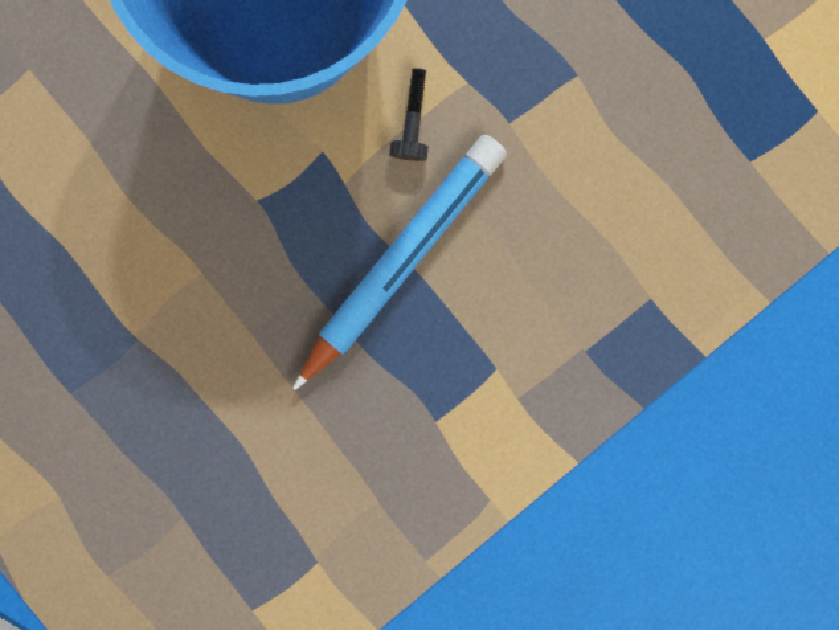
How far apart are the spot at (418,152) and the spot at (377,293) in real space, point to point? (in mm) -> 46
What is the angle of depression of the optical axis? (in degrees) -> 87
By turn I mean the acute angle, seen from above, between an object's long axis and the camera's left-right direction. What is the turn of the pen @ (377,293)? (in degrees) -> 51
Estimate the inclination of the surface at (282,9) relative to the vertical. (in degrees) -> 90
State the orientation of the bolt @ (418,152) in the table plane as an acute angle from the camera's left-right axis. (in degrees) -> 83
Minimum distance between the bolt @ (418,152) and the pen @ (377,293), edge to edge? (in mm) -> 8
